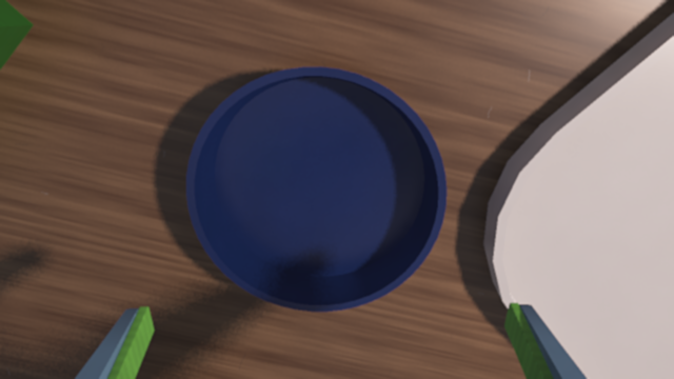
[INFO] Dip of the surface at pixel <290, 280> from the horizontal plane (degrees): 79
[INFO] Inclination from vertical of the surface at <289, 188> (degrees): 90
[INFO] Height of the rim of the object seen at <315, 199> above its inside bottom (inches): 0.7
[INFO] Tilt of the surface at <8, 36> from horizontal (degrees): 90
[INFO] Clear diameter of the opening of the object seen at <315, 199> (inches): 3.4
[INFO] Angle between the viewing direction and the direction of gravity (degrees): 20
